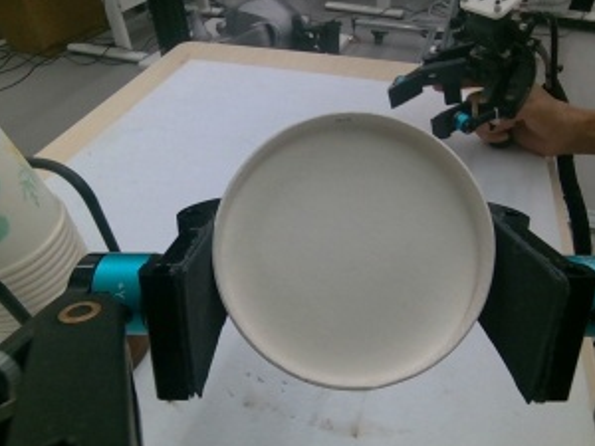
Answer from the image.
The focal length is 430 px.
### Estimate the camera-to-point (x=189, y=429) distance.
10.4 inches

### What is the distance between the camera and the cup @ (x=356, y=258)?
3.6 inches

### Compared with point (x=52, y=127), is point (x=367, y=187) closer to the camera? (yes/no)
yes

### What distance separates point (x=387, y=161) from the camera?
3.7 inches

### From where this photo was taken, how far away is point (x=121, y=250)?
14.9 inches

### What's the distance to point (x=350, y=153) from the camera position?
3.7 inches

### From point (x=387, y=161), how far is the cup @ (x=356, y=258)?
0.9 inches

